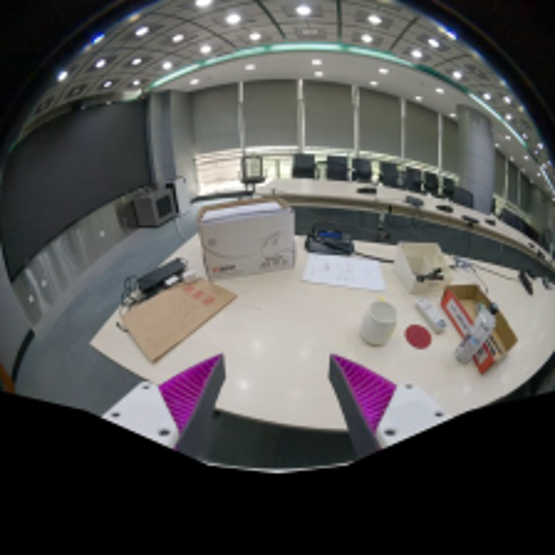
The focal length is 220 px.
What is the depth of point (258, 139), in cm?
435.8
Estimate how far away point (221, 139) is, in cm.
431.7
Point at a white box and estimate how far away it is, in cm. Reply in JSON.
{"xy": [412, 258], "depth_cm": 69.0}
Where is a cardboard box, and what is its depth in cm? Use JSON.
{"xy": [256, 236], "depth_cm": 69.9}
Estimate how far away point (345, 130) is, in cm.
412.3
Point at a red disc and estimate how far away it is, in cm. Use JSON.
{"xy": [417, 335], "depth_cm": 50.4}
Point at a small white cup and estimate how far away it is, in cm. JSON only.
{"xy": [385, 313], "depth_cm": 51.8}
